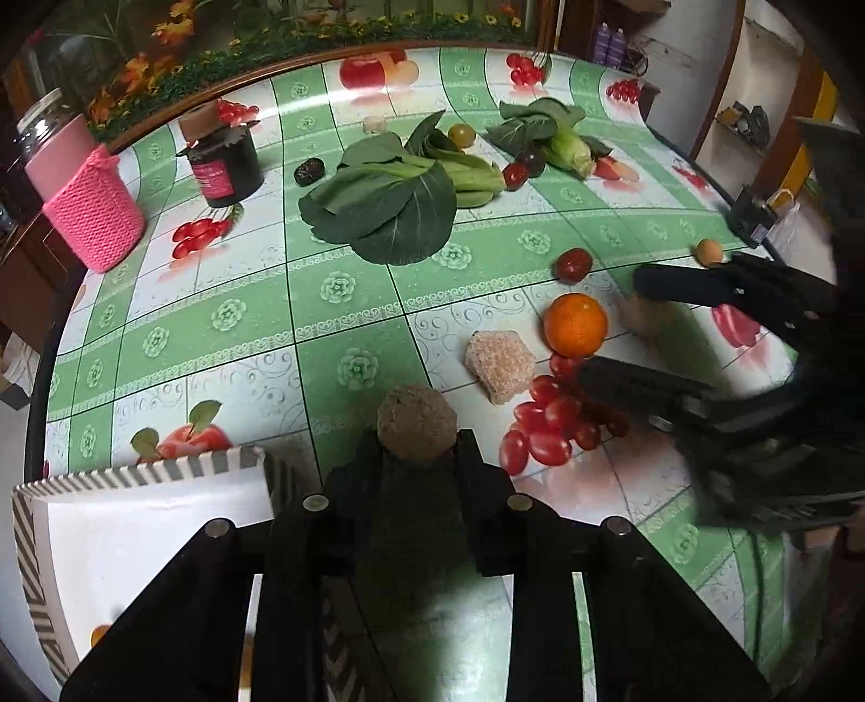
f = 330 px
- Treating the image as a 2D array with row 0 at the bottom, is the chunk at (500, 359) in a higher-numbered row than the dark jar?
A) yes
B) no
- B) no
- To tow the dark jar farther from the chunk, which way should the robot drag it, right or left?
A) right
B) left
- B) left
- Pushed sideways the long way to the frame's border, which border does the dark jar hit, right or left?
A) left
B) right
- B) right
